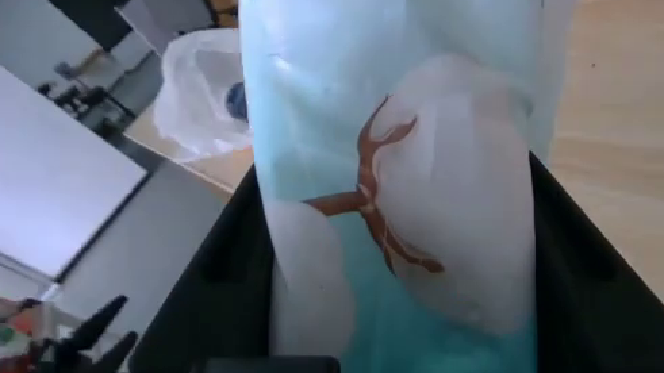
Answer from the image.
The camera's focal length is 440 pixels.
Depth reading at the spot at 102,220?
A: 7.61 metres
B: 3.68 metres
B
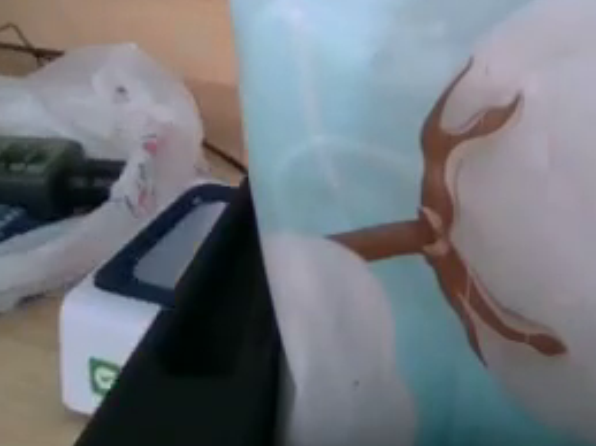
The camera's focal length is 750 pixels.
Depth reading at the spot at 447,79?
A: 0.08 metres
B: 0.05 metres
A
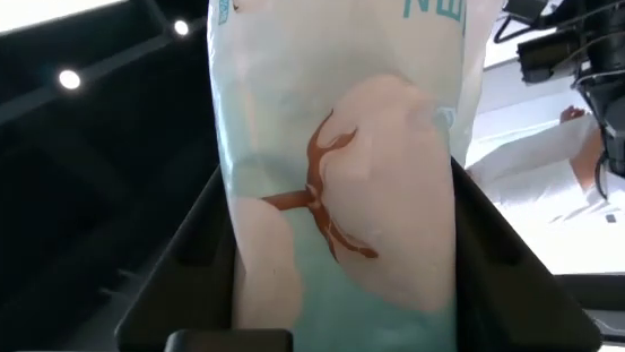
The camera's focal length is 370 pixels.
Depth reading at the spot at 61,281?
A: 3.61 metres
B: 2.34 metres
B
